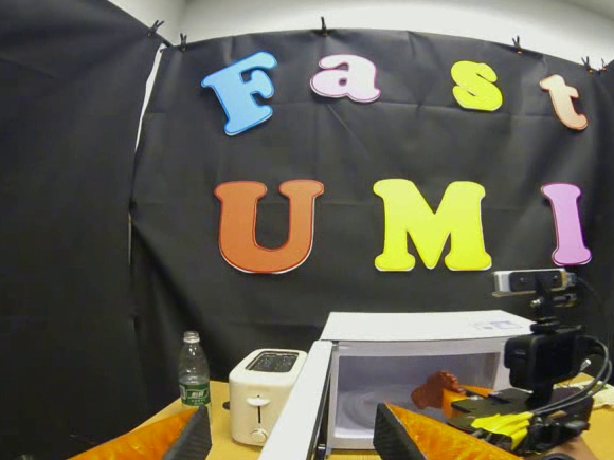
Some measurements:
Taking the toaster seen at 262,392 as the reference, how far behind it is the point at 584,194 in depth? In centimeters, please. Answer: 38.6 cm.
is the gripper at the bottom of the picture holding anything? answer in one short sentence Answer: it doesn't look like it's holding anything, the fingers are wide apart.
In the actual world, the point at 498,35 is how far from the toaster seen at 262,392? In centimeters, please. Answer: 167.1 cm or so.
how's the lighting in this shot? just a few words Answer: bright and fairly even
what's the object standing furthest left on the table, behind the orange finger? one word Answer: bottle
